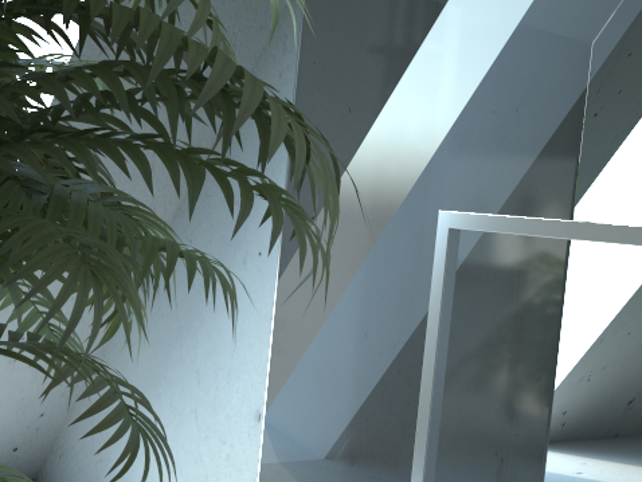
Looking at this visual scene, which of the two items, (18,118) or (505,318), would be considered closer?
(18,118)

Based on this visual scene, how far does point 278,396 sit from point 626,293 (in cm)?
91

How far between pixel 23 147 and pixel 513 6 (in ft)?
4.31

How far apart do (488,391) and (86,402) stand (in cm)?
142

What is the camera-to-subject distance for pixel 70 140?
3.36 ft

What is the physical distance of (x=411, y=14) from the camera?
2334mm

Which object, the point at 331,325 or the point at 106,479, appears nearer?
the point at 331,325

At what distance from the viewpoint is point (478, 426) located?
2.14 meters

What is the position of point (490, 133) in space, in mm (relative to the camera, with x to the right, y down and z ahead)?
(305, -192, 2161)

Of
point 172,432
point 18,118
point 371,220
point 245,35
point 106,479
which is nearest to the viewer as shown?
point 18,118

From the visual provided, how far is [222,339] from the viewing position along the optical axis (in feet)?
8.99

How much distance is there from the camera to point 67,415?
3.25 metres

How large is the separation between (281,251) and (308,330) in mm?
196

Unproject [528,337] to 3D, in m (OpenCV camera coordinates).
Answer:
(0.36, 0.17, 2.07)

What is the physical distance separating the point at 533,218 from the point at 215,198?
41.7 inches

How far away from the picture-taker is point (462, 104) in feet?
7.28

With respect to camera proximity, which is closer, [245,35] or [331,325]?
[331,325]

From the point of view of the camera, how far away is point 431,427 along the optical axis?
6.76ft

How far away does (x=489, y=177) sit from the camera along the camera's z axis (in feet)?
7.07

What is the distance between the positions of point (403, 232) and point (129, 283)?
1416 mm

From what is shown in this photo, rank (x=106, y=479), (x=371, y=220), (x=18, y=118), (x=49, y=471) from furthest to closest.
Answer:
(x=49, y=471) → (x=106, y=479) → (x=371, y=220) → (x=18, y=118)

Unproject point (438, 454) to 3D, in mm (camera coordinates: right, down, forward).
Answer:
(219, 398, 2206)

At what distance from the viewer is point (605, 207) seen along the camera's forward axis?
197 centimetres
